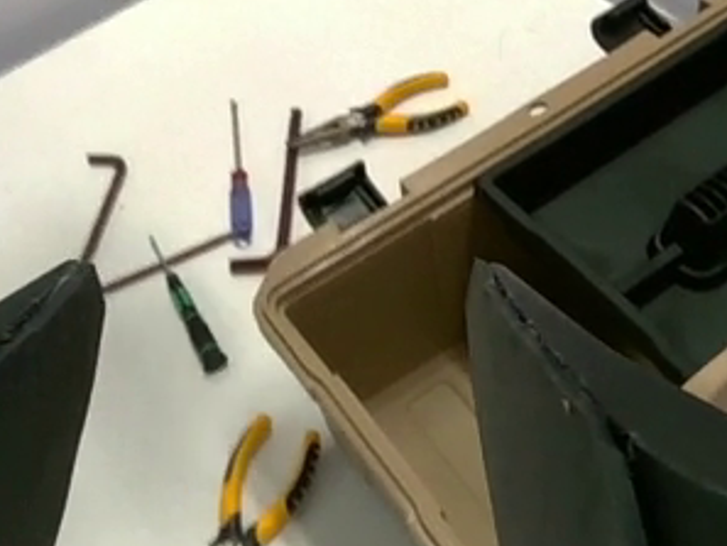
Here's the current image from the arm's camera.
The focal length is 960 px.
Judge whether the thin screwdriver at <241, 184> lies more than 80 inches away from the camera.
No.
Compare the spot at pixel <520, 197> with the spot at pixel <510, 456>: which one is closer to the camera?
The spot at pixel <510, 456>.
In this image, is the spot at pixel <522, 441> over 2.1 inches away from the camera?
Yes.
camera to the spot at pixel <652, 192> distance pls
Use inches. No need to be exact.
~24 inches.
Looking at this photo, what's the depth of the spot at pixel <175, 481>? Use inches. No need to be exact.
~27 inches.
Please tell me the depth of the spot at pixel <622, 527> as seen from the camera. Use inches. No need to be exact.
~3 inches.
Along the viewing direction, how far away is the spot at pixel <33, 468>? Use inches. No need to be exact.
~5 inches.
